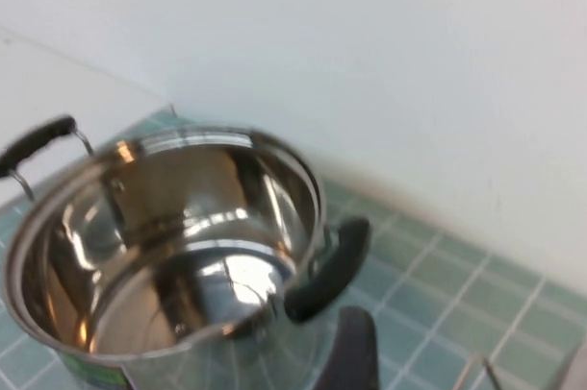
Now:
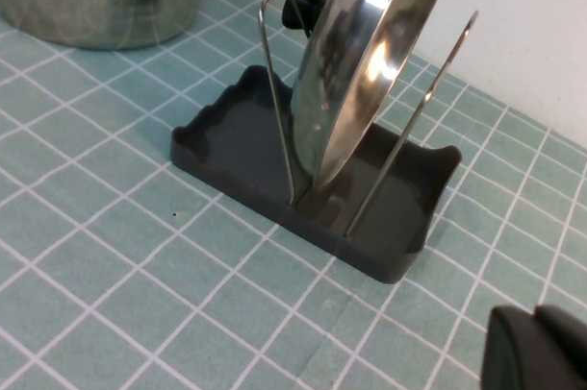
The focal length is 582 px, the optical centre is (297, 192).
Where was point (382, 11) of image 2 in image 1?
out of view
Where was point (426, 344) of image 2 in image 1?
out of view
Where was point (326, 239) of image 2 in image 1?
out of view
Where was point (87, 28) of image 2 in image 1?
out of view
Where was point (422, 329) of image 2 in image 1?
out of view
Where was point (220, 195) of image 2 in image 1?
out of view
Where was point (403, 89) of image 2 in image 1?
out of view
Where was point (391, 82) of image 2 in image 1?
out of view
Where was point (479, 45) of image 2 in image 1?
out of view
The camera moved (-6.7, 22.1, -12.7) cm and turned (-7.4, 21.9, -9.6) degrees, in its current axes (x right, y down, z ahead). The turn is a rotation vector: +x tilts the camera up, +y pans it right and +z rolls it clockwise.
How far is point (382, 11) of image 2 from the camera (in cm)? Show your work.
Same point in image 1: out of view, so can't triangulate
Estimated depth ≈ 29.4 cm
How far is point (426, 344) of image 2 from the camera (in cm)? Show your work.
Same point in image 1: out of view, so can't triangulate
Estimated depth ≈ 39.2 cm
